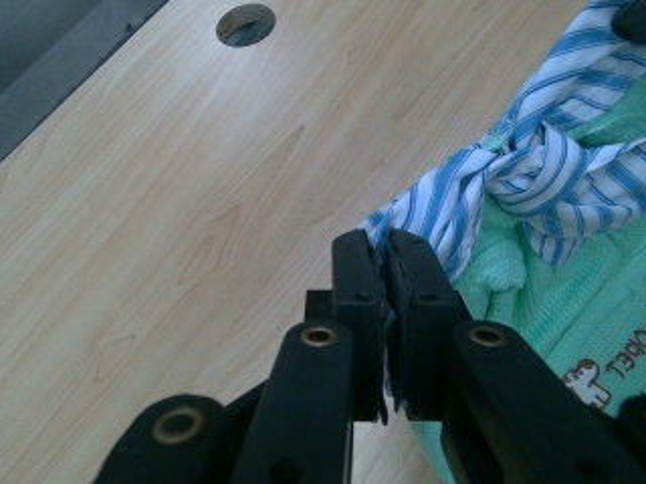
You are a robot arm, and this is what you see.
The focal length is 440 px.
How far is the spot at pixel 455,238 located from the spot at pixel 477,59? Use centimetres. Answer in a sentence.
Measured in 3D, the distance from the spot at pixel 455,238 to the spot at pixel 477,59 is 25.3 cm.

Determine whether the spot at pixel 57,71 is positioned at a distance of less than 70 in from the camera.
Yes

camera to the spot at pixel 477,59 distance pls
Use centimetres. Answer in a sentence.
The spot at pixel 477,59 lies at roughly 30.2 cm from the camera.

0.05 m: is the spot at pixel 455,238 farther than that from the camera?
Yes

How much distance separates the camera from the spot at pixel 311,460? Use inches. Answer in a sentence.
Measured from the camera, the spot at pixel 311,460 is 1.9 in away.

